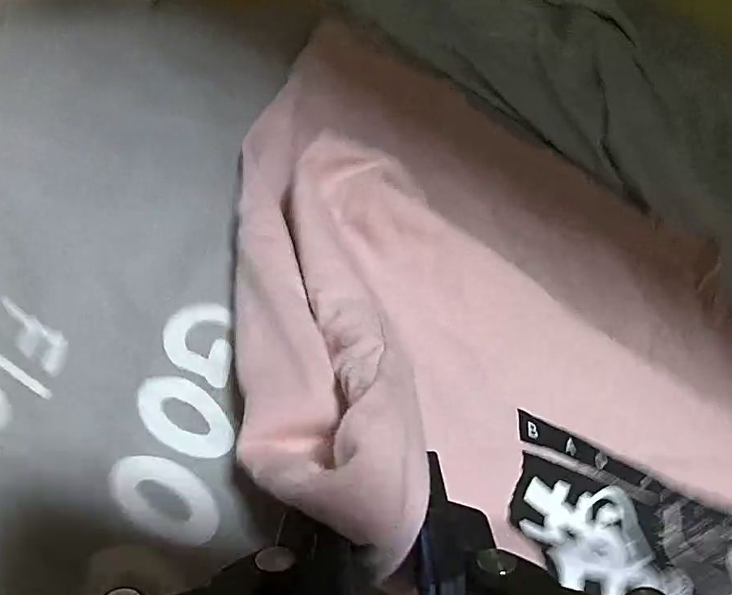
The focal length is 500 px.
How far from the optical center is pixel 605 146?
472 mm

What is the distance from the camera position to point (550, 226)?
317 millimetres

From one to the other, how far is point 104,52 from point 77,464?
201 millimetres

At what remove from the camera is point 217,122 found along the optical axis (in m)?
0.204

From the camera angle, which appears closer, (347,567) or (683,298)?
(347,567)

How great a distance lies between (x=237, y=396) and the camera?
12.9 cm

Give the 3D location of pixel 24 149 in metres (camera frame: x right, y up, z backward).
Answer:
(-0.121, 0.055, -0.141)

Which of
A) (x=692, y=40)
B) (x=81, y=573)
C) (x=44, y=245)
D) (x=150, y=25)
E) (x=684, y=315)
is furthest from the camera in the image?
(x=692, y=40)

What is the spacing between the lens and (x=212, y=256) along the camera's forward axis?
0.510ft

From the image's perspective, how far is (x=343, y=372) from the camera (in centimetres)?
12.8

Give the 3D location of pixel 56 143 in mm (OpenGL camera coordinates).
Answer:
(-113, 58, -151)

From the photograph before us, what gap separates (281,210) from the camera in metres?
0.172

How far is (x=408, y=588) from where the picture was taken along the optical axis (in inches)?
4.20

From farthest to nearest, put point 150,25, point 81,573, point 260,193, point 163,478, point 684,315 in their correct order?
point 684,315, point 150,25, point 260,193, point 163,478, point 81,573

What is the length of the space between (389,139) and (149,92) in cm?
13.3

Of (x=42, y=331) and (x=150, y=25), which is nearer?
(x=42, y=331)

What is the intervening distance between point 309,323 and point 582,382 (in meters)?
0.127

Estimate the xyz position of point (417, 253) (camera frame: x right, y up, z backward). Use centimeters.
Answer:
(1.9, 1.6, -18.4)

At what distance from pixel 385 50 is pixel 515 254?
0.245 m

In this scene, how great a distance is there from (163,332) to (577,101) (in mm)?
484

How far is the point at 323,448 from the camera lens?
0.115 metres

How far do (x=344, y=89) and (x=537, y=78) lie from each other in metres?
0.277

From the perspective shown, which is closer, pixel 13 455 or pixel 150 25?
pixel 13 455
